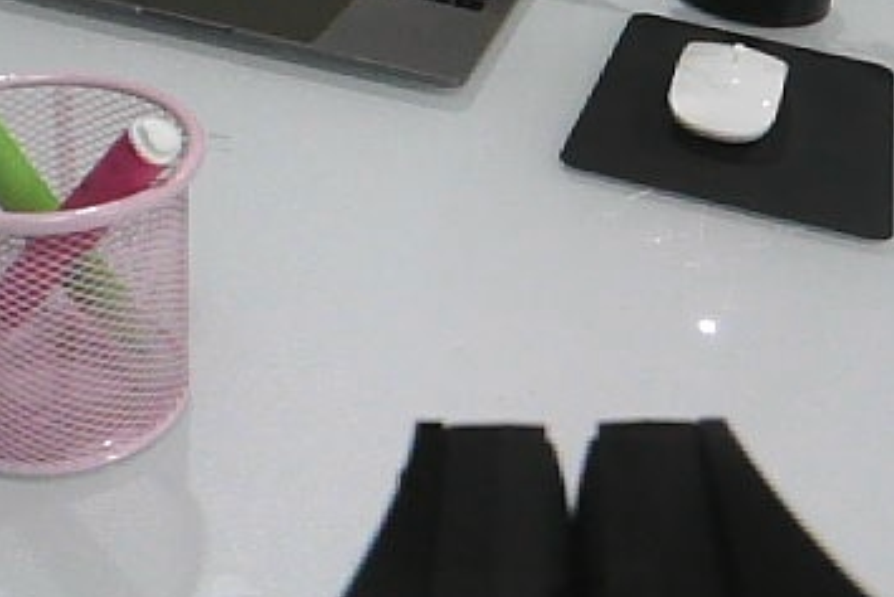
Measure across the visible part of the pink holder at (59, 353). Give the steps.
True size ≈ 12.7 cm
Edges: (40, 76), (40, 474)
Size in the image = 474 - 76 = 398 px
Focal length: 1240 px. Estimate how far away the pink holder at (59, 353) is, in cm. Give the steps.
Depth = focal length × true size / size in the image = 1240 × 12.7 / 398 = 39.6 cm
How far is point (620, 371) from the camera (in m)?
0.47
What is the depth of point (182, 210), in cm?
38.0
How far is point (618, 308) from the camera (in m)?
0.51
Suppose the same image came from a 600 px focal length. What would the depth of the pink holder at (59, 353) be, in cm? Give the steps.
Depth = focal length × true size / size in the image = 600 × 12.7 / 398 = 19.1 cm
